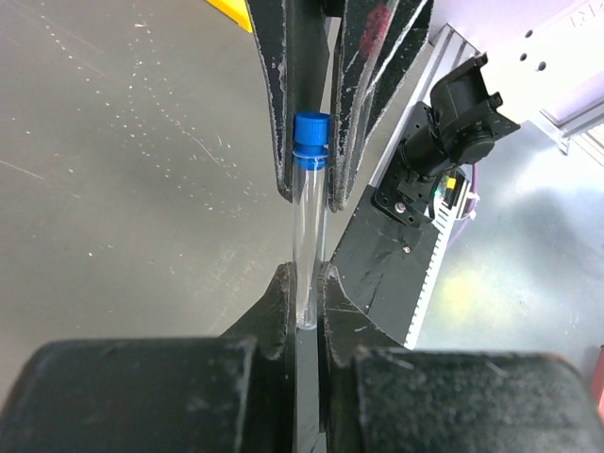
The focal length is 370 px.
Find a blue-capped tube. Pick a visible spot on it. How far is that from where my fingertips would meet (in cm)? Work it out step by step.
Where the fingertips would meet: at (309, 274), depth ~ 14.9 cm
Blue-capped tube: at (311, 127), depth ~ 11.3 cm
Ahead = object depth - fingertip depth = 11.3 - 14.9 = -3.6 cm
Right of the fingertips ~ 0.1 cm
Down from the fingertips ~ -5.0 cm
Distance = sqrt(ahead**2 + right**2 + down**2) = sqrt((-3.6)**2 + 0.1**2 + (-5.0)**2) = 6.2 cm
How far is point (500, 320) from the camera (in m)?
0.468
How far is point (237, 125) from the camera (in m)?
0.406
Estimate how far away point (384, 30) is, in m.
0.097
